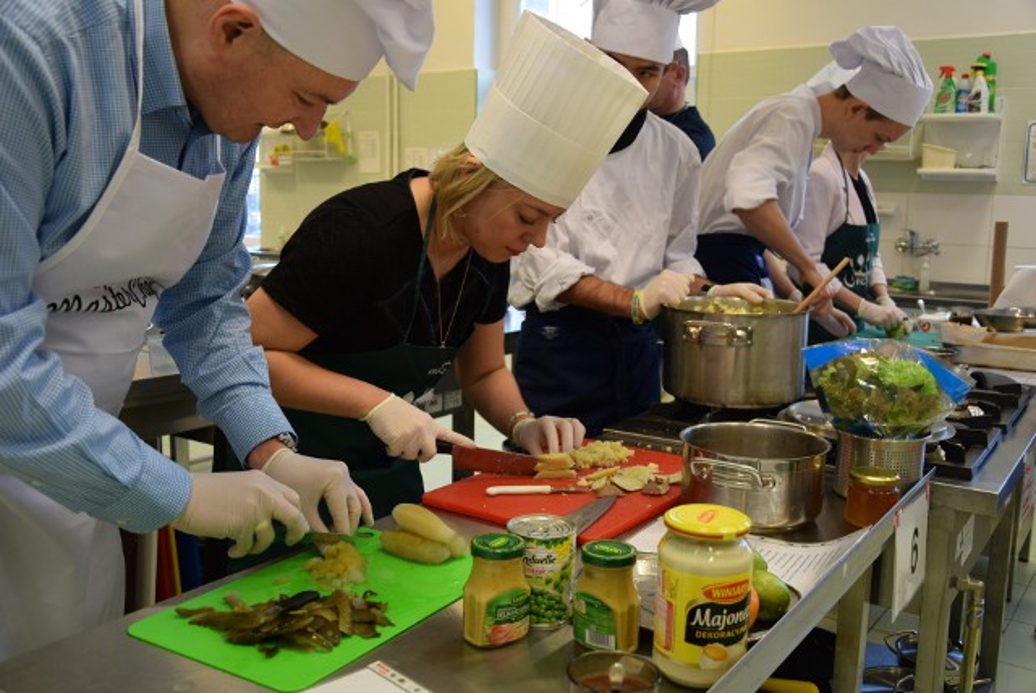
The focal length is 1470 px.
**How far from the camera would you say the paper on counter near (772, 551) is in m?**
1.72 metres

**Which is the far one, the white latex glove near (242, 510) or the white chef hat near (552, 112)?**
The white chef hat

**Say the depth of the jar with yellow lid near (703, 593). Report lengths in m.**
1.38 metres

